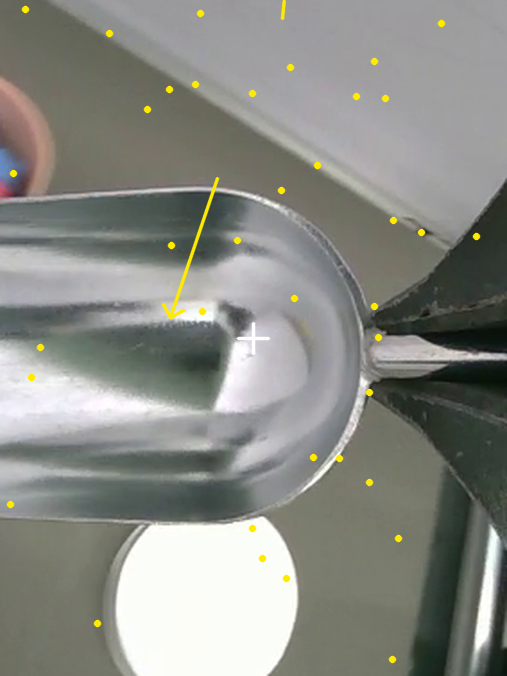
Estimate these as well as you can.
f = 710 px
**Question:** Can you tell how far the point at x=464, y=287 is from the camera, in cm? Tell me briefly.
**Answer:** It's about 8.9 cm away.

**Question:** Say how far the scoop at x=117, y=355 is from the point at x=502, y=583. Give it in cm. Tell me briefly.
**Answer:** approx 34.8 cm

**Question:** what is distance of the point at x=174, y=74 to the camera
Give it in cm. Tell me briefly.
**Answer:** Approximately 40.7 cm.

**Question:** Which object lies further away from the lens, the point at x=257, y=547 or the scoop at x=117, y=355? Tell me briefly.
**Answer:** The farther one is the point at x=257, y=547.

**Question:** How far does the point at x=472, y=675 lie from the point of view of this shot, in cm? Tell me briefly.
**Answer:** Roughly 36.7 cm from the viewpoint.

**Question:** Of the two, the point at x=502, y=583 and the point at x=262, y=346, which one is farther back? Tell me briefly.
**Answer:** Probably the point at x=502, y=583.

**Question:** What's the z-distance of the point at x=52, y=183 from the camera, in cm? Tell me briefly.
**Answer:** Depth: 35.0 cm.

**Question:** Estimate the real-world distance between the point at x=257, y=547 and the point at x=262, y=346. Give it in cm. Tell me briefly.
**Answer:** Approximately 23.1 cm.

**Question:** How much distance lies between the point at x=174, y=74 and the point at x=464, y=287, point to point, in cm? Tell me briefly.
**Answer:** 35.7 cm or so.

